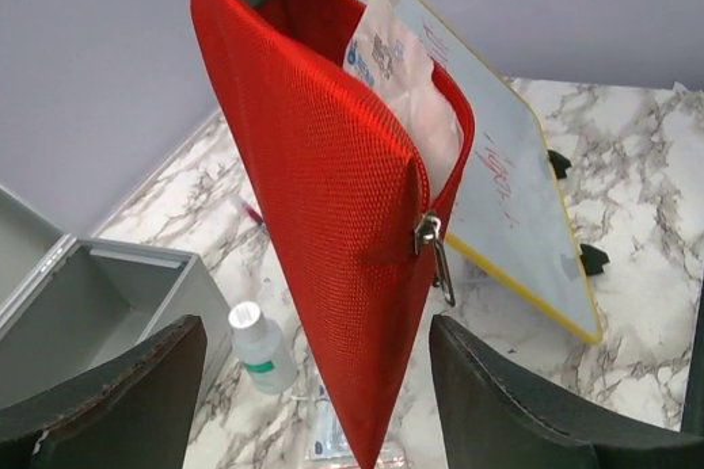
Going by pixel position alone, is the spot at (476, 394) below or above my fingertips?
below
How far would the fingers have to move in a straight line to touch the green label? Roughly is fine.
34 centimeters
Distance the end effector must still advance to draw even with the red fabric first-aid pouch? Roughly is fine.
2 centimeters
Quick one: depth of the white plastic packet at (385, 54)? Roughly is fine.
16 centimeters
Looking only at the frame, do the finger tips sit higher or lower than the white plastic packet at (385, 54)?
lower
